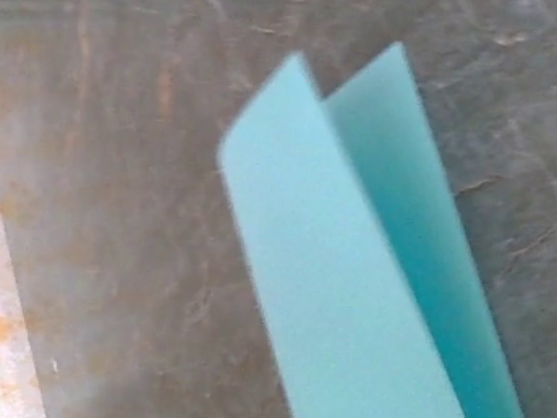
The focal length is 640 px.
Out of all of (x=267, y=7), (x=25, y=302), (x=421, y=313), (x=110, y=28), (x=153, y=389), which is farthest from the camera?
(x=25, y=302)

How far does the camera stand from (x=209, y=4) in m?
0.22

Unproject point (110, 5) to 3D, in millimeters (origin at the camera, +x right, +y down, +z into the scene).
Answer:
(-77, -95, 306)

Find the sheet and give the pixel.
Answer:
(352, 274)

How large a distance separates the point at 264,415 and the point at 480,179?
14.3 centimetres

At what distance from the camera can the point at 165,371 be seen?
0.33m

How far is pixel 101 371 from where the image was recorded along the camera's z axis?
1.470 feet

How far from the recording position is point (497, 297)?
0.421ft

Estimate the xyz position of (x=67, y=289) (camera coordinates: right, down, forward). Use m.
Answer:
(-0.159, 0.061, 0.497)

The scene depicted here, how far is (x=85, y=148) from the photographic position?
0.39 m

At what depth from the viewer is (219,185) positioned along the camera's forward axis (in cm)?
23.6

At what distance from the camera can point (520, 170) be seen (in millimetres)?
119

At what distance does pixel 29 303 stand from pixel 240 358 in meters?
0.48

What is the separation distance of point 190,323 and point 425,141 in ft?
0.57

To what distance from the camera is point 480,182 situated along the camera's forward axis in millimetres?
128

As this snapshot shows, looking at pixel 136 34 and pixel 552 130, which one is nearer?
pixel 552 130

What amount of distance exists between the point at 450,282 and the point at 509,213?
0.02m

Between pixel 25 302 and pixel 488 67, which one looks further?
pixel 25 302
